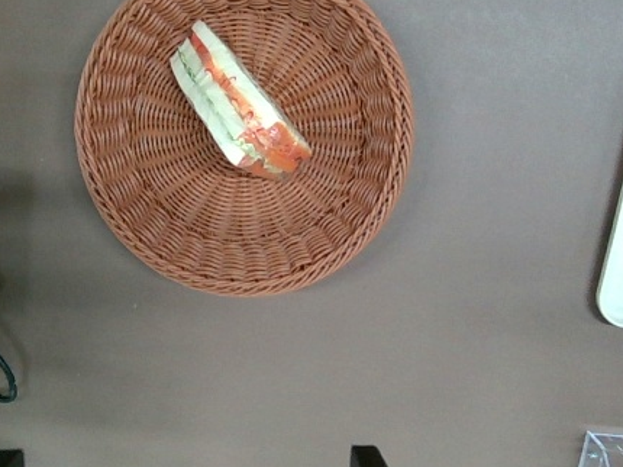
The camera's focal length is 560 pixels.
When sorting by increasing size, is it an error if the sandwich comes later than the round reddish-brown woven basket at [360, 189]?
=> yes
With a close-up lens at one fixed working distance, which of the round reddish-brown woven basket at [360, 189] or the sandwich would take more scanning to image completely?
=> the round reddish-brown woven basket
